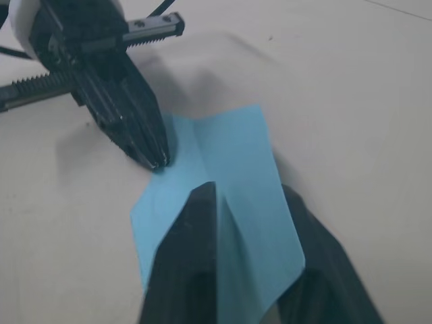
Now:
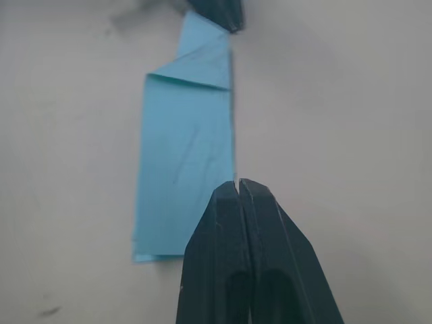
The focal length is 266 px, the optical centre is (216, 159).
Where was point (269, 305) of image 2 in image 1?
on the gripper
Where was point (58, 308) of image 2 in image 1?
out of view
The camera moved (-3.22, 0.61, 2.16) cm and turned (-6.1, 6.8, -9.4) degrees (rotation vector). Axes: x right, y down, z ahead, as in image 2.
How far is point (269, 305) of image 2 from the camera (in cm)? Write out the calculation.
Same point in image 1: it moves with the camera, so can't triangulate
Estimated depth ≈ 6.0 cm
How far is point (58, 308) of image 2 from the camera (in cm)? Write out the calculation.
Same point in image 1: out of view, so can't triangulate
Estimated depth ≈ 9.8 cm
